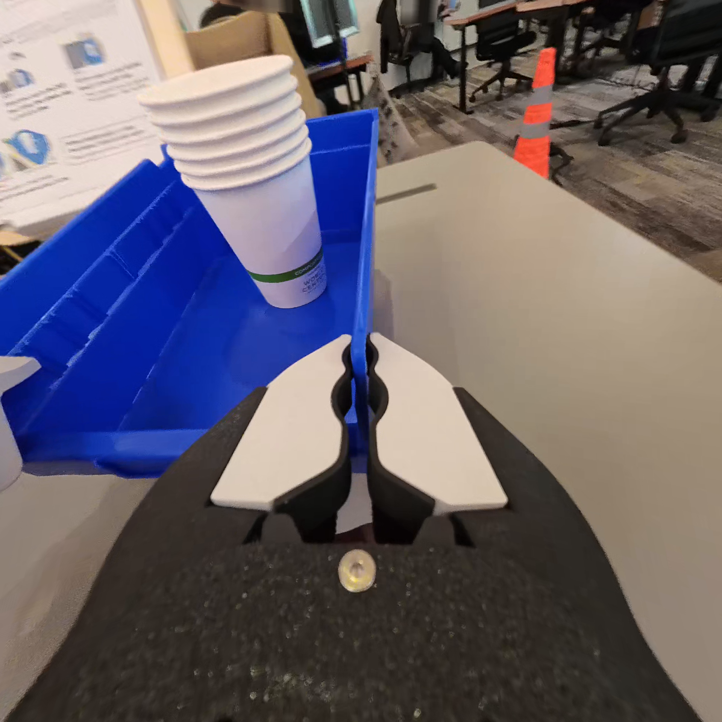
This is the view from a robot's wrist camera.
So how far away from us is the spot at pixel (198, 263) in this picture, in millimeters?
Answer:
316
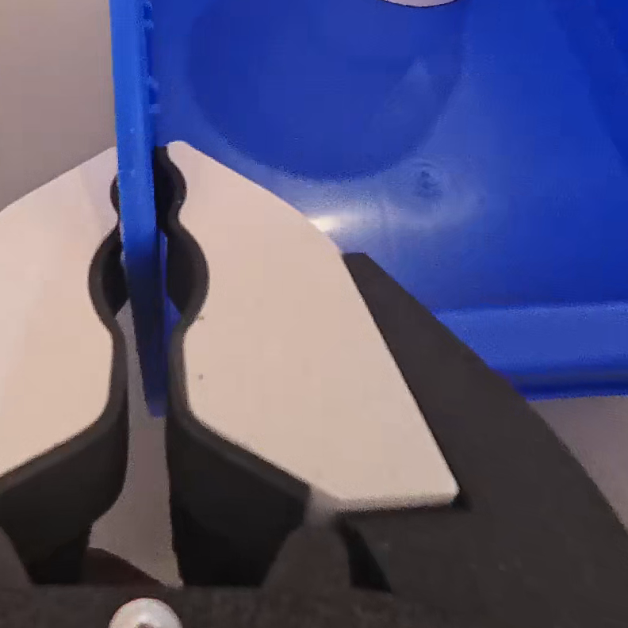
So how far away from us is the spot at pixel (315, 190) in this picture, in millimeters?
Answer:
217
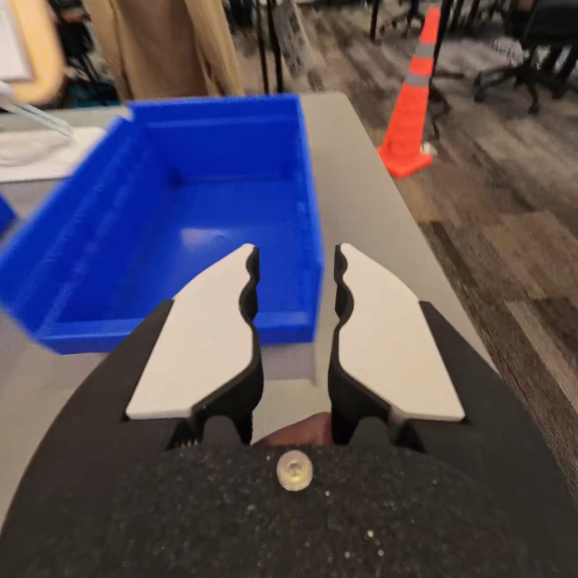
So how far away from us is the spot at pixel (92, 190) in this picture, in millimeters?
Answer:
279
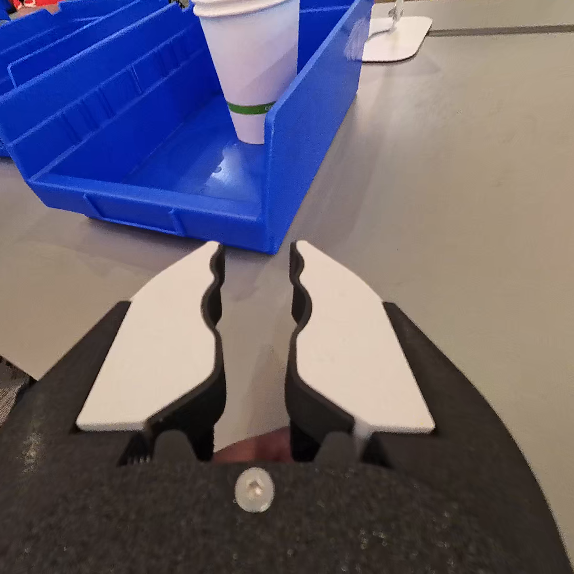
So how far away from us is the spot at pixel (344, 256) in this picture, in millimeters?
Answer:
219
